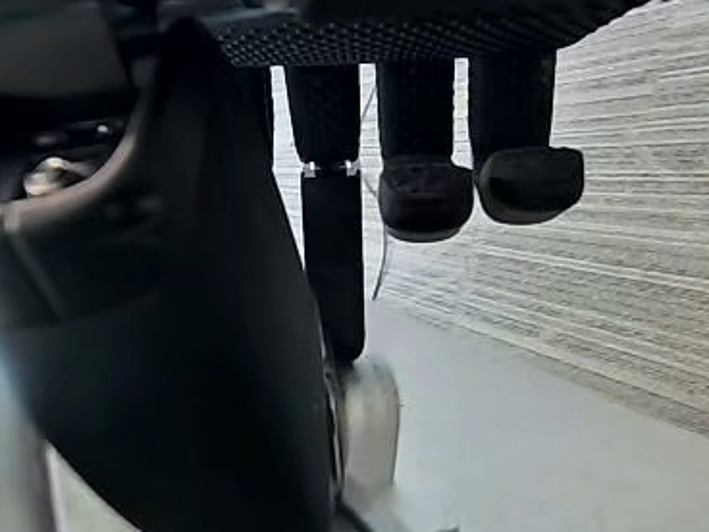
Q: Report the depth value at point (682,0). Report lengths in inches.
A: 26.7 inches
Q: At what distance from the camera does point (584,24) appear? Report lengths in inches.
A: 2.7 inches
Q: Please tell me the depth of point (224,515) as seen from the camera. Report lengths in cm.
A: 7.4 centimetres
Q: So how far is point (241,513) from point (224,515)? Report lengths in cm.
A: 0.2 centimetres
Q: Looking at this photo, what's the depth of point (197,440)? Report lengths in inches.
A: 2.6 inches
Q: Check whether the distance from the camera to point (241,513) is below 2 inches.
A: no
